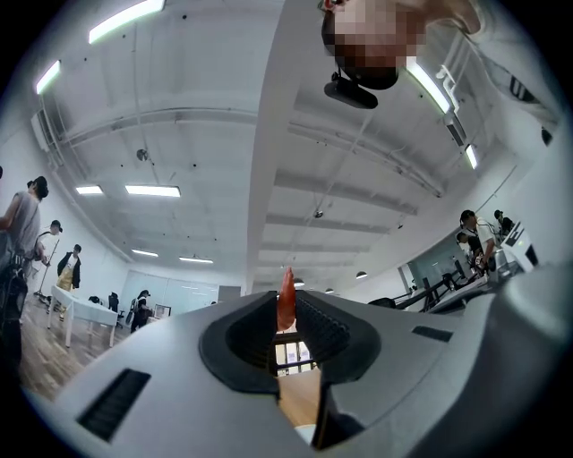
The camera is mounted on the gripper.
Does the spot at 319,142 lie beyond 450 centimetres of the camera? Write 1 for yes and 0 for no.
0
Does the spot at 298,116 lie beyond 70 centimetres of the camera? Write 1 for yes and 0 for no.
1
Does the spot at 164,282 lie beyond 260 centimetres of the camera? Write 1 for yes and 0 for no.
1
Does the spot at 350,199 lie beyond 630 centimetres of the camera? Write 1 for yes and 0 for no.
0
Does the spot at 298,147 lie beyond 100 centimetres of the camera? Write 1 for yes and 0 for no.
1
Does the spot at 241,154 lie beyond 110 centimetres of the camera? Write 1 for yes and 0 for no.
1
